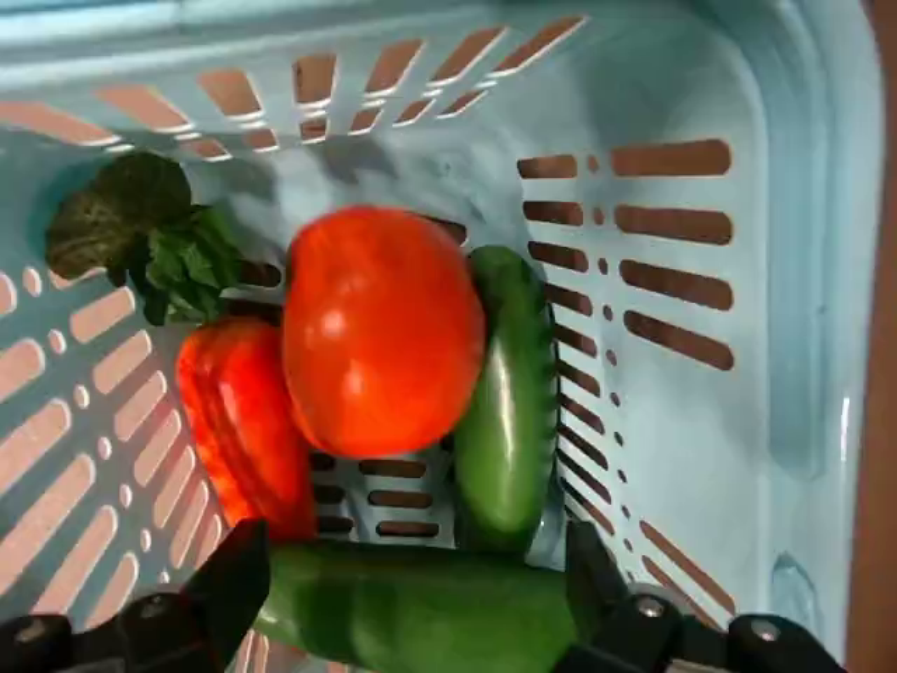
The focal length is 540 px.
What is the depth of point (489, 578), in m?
0.220
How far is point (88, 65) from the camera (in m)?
0.079
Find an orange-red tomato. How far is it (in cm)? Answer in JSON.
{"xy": [377, 330], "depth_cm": 16.6}
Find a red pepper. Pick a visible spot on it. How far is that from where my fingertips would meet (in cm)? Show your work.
Where the fingertips would meet: at (420, 529), depth ≈ 15.6 cm
Red pepper: at (245, 421), depth ≈ 19.6 cm
Ahead = object depth - fingertip depth = 19.6 - 15.6 = 4.0 cm
Right of the fingertips ≈ -6.5 cm
Down from the fingertips ≈ -2.5 cm
Distance = sqrt(ahead^2 + right^2 + down^2) = sqrt(4.0^2 + (-6.5)^2 + (-2.5)^2) = 8.0 cm
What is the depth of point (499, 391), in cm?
22.0
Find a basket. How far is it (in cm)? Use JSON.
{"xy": [701, 209], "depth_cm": 13.4}
